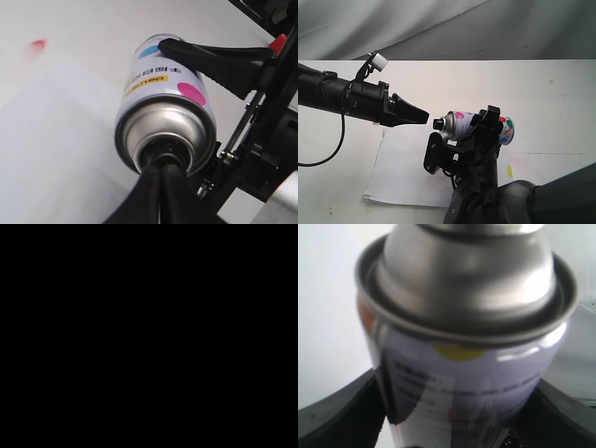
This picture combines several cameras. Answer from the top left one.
Getting the TCP in line with the can at (167, 111) takes 3 millimeters to the right and 25 millimeters up.
